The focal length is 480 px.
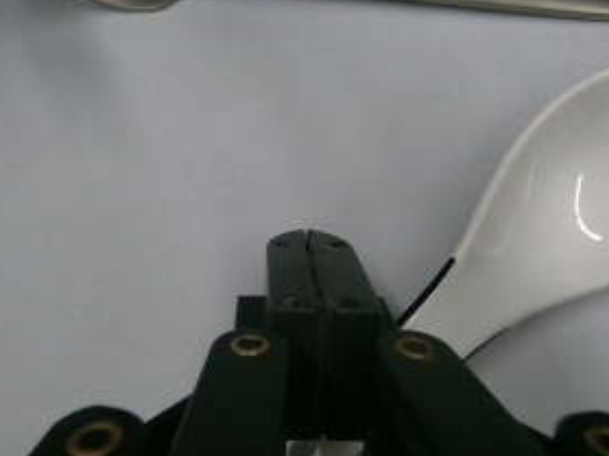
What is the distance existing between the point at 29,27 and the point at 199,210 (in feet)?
0.273

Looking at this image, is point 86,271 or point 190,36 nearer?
point 86,271

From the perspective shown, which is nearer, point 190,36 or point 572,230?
point 572,230

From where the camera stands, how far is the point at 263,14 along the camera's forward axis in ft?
0.464

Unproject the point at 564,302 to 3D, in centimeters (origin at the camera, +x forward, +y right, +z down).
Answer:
(11.4, 5.9, 1.7)

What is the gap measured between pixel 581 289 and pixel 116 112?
0.125 meters

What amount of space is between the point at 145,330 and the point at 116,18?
95 millimetres

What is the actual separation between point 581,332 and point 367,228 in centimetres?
5.3

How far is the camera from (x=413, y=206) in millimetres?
121

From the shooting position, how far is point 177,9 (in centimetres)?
14.1

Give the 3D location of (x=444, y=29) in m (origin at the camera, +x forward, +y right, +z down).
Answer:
(0.141, 0.040, -0.057)

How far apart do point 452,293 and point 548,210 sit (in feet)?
0.093

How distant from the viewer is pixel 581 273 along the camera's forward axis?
11.3 centimetres

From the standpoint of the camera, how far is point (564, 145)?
0.361 feet

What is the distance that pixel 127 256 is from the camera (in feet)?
0.373

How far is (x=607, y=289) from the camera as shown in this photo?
0.380ft

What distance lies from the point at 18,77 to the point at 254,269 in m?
0.091

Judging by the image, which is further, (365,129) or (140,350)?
(365,129)

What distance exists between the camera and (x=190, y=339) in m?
0.107

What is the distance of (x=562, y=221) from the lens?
111 millimetres

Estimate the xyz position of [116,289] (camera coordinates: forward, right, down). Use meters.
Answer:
(0.111, -0.046, 0.015)
